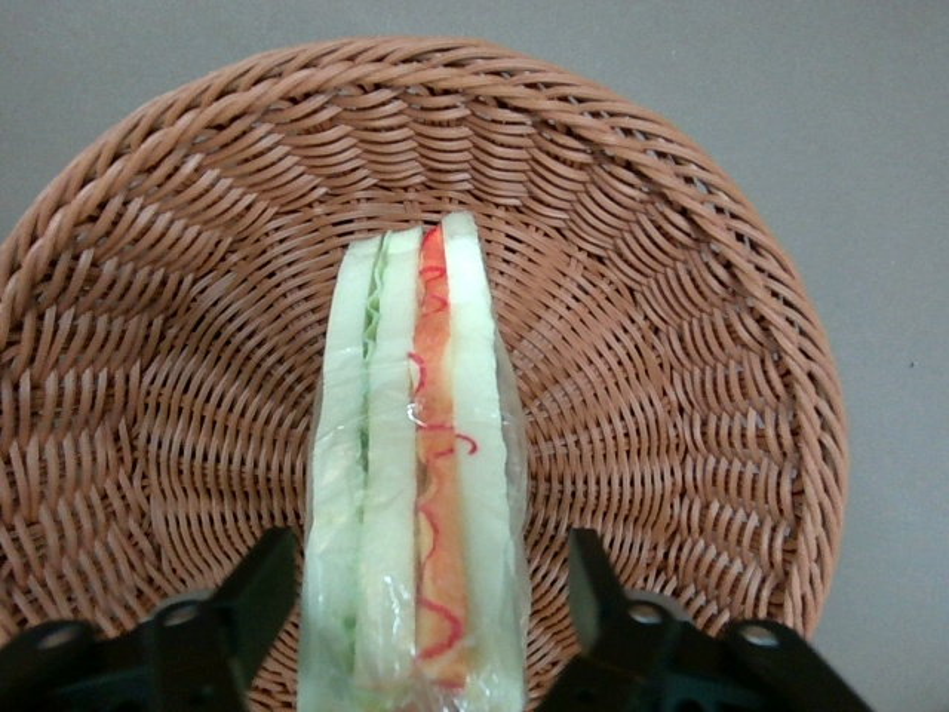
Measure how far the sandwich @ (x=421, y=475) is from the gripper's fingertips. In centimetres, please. 3.7 cm.
